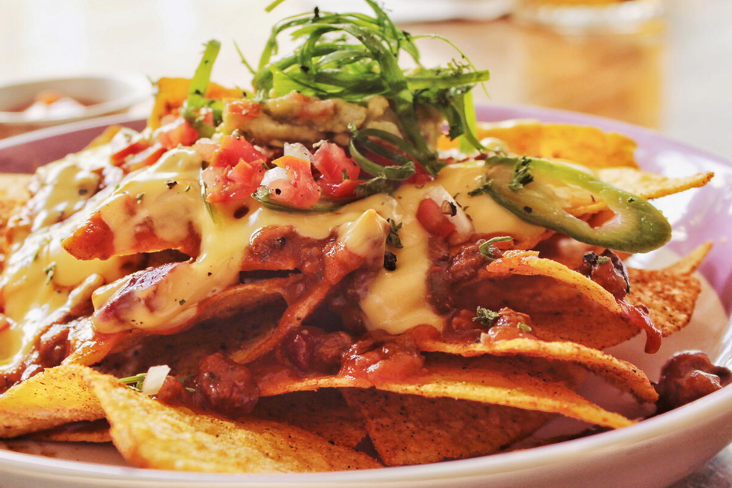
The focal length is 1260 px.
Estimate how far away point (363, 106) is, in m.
0.280
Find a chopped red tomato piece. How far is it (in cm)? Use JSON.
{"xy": [233, 170], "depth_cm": 26.6}
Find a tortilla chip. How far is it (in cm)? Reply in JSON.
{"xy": [474, 386], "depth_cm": 24.1}
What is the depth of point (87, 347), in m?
0.259
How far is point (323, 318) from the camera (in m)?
0.268
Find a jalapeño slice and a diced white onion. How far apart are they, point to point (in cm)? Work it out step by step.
Jalapeño slice: pixel (550, 213), depth ≈ 27.1 cm
Diced white onion: pixel (457, 215), depth ≈ 26.7 cm
Offset in the image plane ≈ 2.1 cm
Depth offset = 27.1 - 26.7 = 0.4 cm
Straight-line distance = √(offset in the image plane² + depth offset²) = √(2.1² + 0.4²) = 2.1 cm
